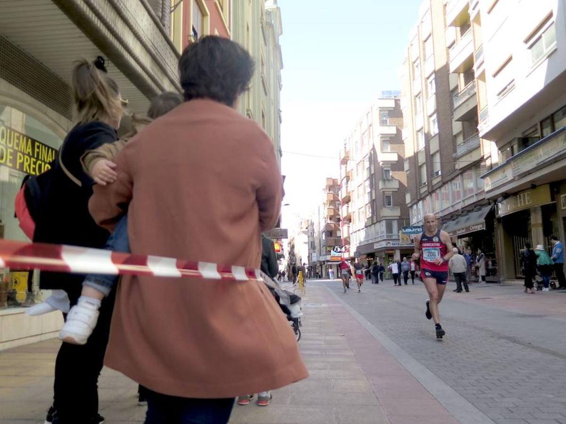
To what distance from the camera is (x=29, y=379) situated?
4.53 m

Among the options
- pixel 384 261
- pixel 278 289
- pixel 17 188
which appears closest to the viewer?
pixel 278 289

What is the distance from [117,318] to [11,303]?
623cm

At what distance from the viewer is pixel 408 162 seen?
1658 inches

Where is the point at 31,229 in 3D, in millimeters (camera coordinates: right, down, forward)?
(-1156, 81, 2291)

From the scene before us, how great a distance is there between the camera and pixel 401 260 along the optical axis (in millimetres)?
52688

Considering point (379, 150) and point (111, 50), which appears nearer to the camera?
point (111, 50)

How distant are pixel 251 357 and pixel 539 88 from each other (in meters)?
20.7

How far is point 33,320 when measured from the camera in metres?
6.89

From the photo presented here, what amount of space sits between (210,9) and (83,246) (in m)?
14.6

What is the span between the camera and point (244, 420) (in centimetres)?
346

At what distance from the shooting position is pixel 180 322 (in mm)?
1365

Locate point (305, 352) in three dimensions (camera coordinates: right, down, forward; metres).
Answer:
(0.29, 1.80, 6.40)

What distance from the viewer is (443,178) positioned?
3388cm

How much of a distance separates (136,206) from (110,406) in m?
2.76

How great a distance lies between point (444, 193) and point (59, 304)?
3383 cm

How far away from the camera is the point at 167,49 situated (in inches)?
363

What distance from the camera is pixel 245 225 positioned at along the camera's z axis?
4.90 ft

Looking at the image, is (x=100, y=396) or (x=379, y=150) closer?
(x=100, y=396)

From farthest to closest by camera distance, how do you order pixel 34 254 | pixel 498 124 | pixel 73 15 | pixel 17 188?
pixel 498 124
pixel 17 188
pixel 73 15
pixel 34 254

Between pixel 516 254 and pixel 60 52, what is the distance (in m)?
23.3

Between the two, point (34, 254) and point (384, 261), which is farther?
point (384, 261)

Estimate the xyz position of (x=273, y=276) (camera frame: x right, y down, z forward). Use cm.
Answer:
(-10, 71, 554)
